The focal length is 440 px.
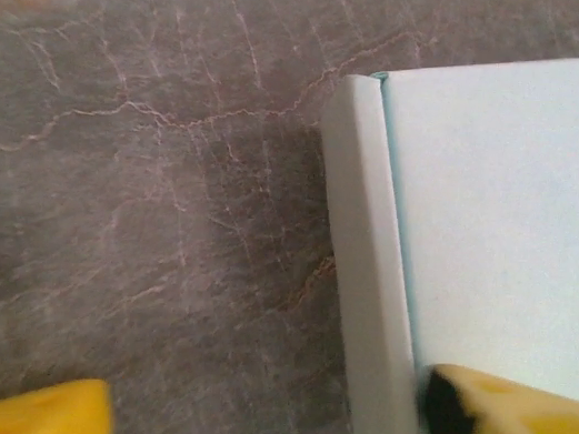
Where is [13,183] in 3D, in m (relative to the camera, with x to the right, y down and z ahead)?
(-0.059, -0.007, 0.090)

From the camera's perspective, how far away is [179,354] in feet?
0.357

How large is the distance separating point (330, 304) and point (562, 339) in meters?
0.062

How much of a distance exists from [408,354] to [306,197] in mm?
59

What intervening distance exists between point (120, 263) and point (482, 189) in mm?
87

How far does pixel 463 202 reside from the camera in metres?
0.104

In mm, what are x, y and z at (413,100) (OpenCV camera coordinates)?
(28, -27, 102)

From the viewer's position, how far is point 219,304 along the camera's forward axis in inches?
4.60

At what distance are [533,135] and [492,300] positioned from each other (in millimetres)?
41

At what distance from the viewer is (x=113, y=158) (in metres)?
0.103

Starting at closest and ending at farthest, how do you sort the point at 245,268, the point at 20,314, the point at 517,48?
the point at 20,314
the point at 245,268
the point at 517,48

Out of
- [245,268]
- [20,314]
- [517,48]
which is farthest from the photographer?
[517,48]

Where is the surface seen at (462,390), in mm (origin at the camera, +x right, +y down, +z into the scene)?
(31, 31, 79)

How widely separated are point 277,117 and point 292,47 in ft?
0.080

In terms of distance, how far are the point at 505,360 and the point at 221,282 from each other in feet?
0.232

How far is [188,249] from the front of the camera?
0.113 m

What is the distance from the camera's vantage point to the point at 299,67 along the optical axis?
0.460 ft

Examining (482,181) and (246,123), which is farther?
(246,123)

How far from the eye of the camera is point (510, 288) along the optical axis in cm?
10.4

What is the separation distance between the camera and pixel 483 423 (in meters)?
0.071

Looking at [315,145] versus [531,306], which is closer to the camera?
[531,306]

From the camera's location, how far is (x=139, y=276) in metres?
0.104
